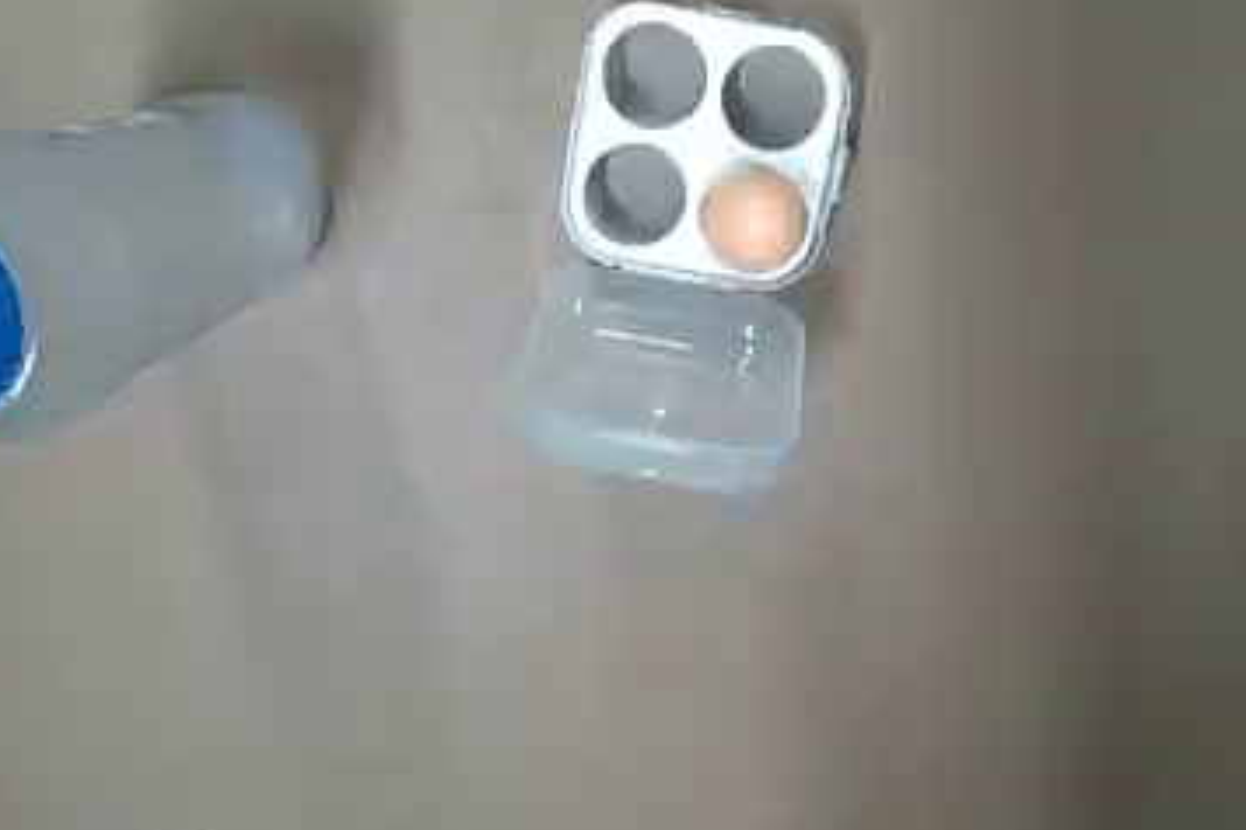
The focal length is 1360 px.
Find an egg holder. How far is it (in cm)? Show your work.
Pixel: (719, 92)
Edges: (571, 123), (844, 167)
Apparent size = √((844 - 571)² + (167 - 123)²) = 277 px
Actual size ≈ 10.9 cm
Depth = focal length · actual size / apparent size = 1360 · 10.9 / 277 = 53.5 cm
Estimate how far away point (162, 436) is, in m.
0.607
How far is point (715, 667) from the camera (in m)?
0.631
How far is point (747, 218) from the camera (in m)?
0.517
